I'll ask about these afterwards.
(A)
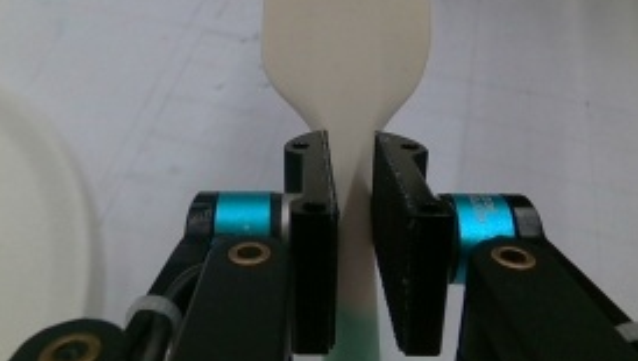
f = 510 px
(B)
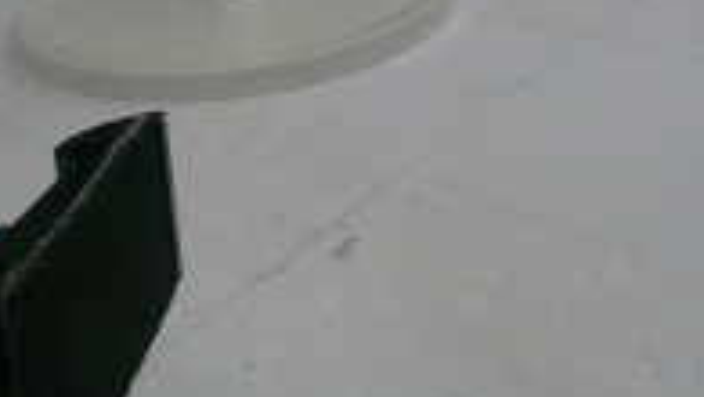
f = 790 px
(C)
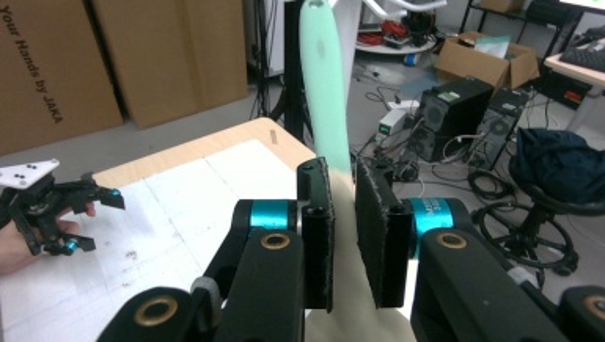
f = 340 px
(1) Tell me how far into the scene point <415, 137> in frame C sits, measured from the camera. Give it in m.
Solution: 1.905
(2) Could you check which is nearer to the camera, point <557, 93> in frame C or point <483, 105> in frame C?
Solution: point <483, 105> in frame C
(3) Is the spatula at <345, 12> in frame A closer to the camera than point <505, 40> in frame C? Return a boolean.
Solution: True
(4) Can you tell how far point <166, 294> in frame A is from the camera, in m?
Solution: 0.068
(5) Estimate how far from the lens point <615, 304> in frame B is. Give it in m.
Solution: 0.190
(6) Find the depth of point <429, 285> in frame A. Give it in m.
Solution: 0.077
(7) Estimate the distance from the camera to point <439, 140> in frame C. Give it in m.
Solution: 1.784
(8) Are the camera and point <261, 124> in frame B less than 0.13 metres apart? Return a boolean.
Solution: False
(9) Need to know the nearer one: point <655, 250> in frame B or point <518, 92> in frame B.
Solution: point <655, 250> in frame B
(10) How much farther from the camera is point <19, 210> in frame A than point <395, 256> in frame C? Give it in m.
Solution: 0.086
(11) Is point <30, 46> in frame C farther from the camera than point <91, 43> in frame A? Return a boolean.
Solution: True
